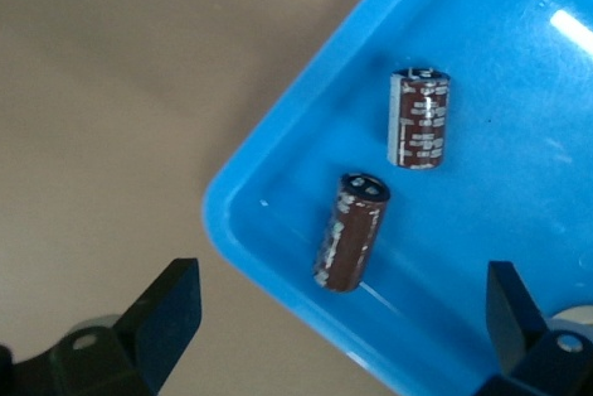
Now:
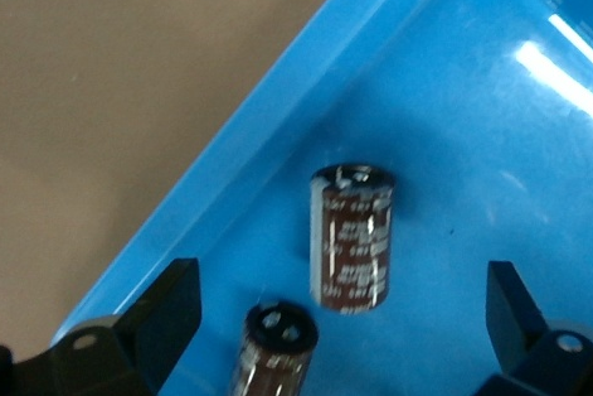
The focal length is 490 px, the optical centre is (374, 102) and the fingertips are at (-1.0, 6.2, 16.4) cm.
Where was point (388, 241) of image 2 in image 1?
[445, 120]
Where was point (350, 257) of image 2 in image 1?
[419, 127]
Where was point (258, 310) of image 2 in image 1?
[348, 176]
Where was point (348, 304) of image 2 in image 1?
[416, 163]
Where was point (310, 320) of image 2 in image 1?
[383, 185]
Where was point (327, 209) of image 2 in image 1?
[404, 93]
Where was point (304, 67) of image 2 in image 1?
[382, 0]
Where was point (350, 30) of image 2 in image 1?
out of view
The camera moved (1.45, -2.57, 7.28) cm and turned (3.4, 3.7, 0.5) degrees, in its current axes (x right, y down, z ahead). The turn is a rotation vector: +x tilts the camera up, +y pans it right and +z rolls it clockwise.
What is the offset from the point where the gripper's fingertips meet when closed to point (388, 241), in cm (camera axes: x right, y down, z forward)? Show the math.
Same point in image 1: (445, 120)
Lens distortion: small
Without the rotation = (445, 120) rotated by (-3.4, -3.7, -0.5) degrees = (413, 149)
Parallax in y = 149 - 241 = -92 px
Pixels from centre = 149 - 102 = 47 px
Depth = (focal length × move down - pixels from centre × move ahead) / parallax = (490 × (-2.57) - 47 × 7.28) / (-92) = (-1259.3 - 342.16) / (-92) = -1601.46 / (-92) = 17.4 cm
Right of the camera = (x - centre x) × depth / focal length = (388 - 374) × 17.4 / 490 = 0.5 cm
Down from the camera = (y - centre y) × depth / focal length = (241 - 102) × 17.4 / 490 = 4.9 cm
Offset = (right, down, depth) - fingertips = (0.5, 4.9, 17.4) - (-1.0, 6.2, 16.4) = (1.5, -1.3, 1.0) cm
Between the fingers? maybe
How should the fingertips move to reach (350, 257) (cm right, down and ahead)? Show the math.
Same point in image 1: (419, 127)
Lens distortion: small
Without the rotation = (419, 127) rotated by (-3.4, -3.7, -0.5) degrees = (388, 156)
Parallax in y = 156 - 257 = -101 px
Pixels from centre = 156 - 102 = 54 px
Depth = (focal length × move down - pixels from centre × move ahead) / parallax = (490 × (-2.57) - 54 × 7.28) / (-101) = (-1259.3 - 393.12) / (-101) = -1652.42 / (-101) = 16.4 cm
Right of the camera = (x - centre x) × depth / focal length = (350 - 374) × 16.4 / 490 = -0.8 cm
Down from the camera = (y - centre y) × depth / focal length = (257 - 102) × 16.4 / 490 = 5.2 cm
Offset = (right, down, depth) - fingertips = (-0.8, 5.2, 16.4) - (-1.0, 6.2, 16.4) = (0.2, -1.0, 0.0) cm
Between the fingers? maybe
